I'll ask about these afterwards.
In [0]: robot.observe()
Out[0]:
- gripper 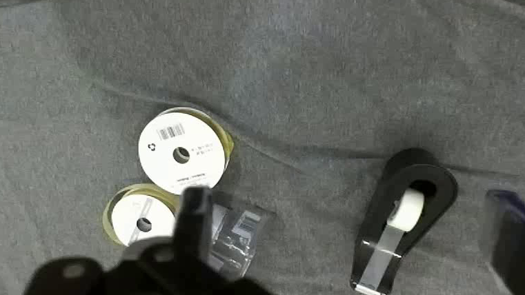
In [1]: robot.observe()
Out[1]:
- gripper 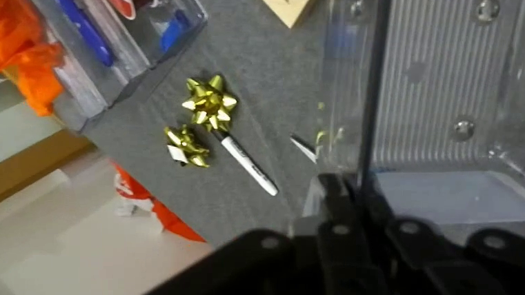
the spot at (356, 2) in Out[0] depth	49.3 cm.
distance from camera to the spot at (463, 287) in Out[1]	9.6 cm.
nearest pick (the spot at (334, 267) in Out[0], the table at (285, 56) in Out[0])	The table at (285, 56) in Out[0].
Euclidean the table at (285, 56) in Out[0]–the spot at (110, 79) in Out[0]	20.0 cm.
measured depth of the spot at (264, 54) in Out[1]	48.5 cm.
